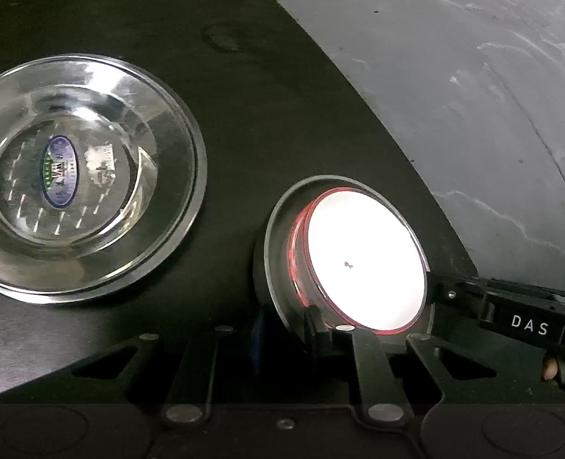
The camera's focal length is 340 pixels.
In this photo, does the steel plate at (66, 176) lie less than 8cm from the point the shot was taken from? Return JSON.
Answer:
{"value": false}
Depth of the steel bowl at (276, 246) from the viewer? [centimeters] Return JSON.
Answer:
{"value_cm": 17.2}
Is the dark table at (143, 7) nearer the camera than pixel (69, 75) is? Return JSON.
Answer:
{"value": false}
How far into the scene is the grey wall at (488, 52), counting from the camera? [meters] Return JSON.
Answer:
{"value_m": 0.266}
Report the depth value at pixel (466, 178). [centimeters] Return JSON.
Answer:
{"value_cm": 34.1}
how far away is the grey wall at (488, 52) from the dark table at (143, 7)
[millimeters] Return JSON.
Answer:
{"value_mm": 354}
